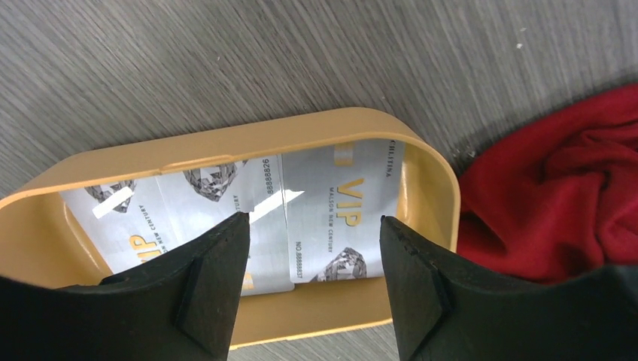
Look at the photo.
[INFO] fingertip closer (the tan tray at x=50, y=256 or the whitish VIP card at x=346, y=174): whitish VIP card
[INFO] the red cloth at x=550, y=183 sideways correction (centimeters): 10 to the right
